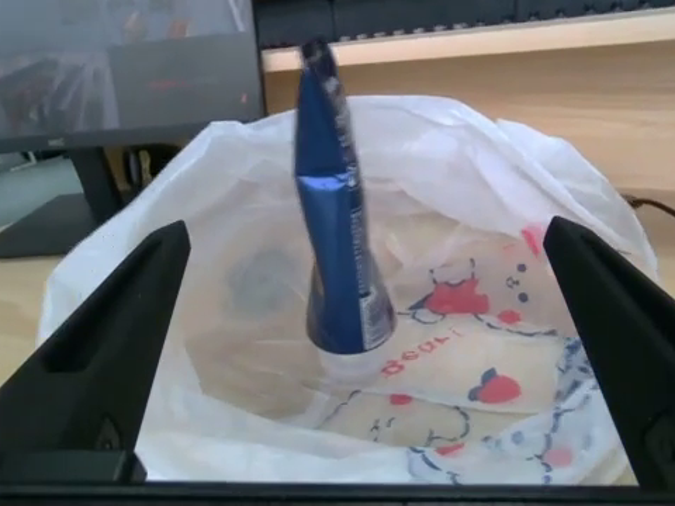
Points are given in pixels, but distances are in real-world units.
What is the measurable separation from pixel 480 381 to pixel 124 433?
22.5 centimetres

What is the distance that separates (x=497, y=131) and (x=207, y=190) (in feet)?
0.62

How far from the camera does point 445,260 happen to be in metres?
0.35

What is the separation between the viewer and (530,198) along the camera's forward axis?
0.31 metres

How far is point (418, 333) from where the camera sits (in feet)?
1.02

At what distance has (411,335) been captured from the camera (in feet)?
1.02

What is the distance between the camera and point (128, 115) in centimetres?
48.7

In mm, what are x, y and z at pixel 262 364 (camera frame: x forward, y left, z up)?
(295, 48, -71)

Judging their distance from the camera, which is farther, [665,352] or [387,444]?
[387,444]

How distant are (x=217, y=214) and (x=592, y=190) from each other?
235 mm

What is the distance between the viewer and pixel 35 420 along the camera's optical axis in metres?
0.07

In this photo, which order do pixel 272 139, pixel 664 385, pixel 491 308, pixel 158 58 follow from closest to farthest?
pixel 664 385 < pixel 272 139 < pixel 491 308 < pixel 158 58

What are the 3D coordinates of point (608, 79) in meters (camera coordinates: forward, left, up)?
(0.443, -0.262, 0.168)

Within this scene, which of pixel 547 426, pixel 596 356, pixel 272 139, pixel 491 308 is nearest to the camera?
pixel 596 356

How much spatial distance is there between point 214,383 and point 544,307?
22.0 cm

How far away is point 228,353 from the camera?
301mm

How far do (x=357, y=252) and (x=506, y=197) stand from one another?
5.55 inches

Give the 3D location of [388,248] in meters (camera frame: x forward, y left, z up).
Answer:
(0.345, -0.038, 0.004)

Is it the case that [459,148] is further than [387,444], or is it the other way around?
[459,148]

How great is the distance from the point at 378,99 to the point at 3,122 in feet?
1.42

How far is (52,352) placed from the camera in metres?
0.08

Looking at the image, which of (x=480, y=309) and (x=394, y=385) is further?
(x=480, y=309)

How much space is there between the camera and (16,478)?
0.06 m
